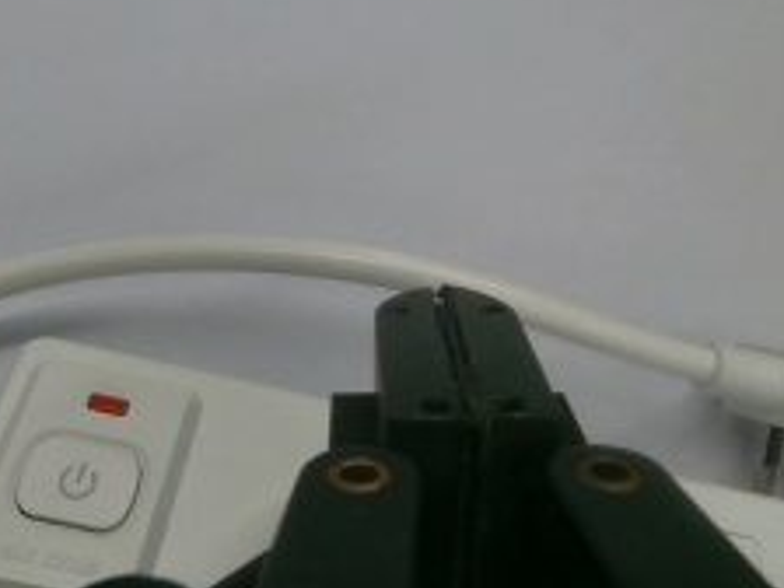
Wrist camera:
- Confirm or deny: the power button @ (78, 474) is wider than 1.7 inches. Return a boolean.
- false
